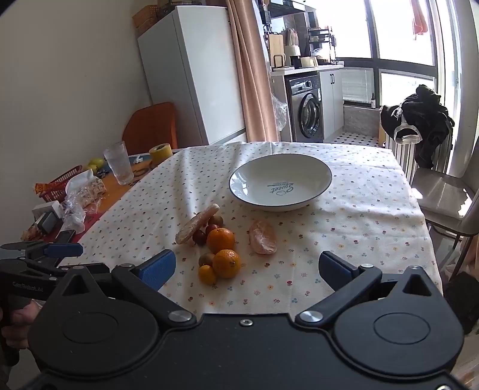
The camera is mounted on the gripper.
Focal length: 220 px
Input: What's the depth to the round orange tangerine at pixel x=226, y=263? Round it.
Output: 29 centimetres.
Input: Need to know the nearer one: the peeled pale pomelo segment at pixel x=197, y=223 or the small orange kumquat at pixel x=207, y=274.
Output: The small orange kumquat.
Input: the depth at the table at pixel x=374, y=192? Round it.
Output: 40 centimetres.
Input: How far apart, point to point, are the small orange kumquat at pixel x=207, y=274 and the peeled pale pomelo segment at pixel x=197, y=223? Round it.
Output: 10 centimetres.
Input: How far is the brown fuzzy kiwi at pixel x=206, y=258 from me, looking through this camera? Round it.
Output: 31 centimetres.
